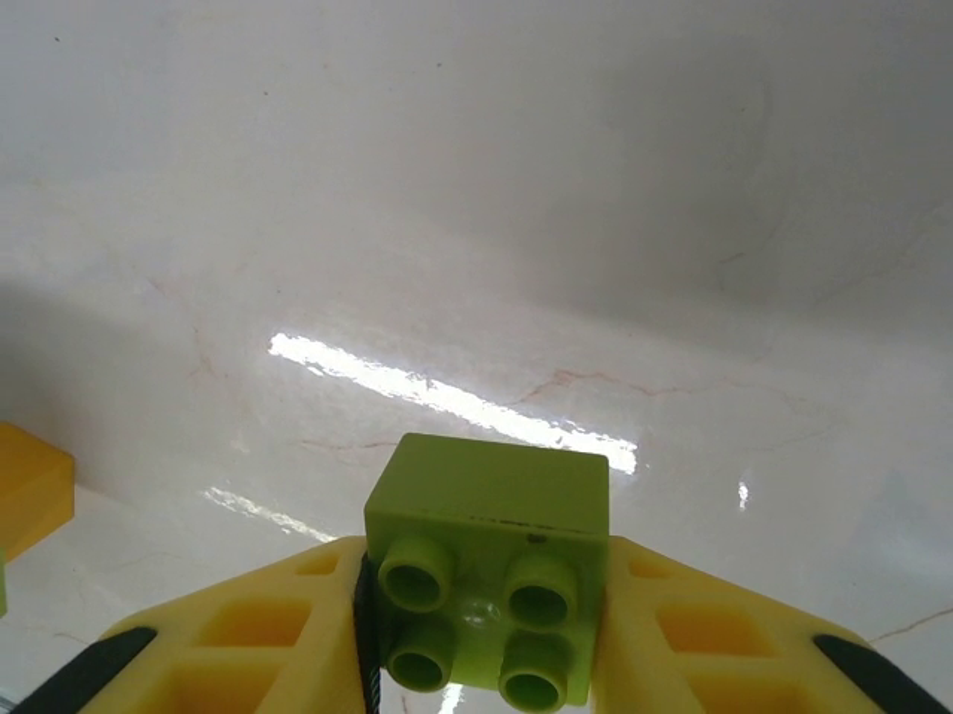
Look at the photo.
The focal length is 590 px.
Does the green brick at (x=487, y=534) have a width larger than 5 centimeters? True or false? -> false
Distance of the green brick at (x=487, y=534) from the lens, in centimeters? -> 7.4
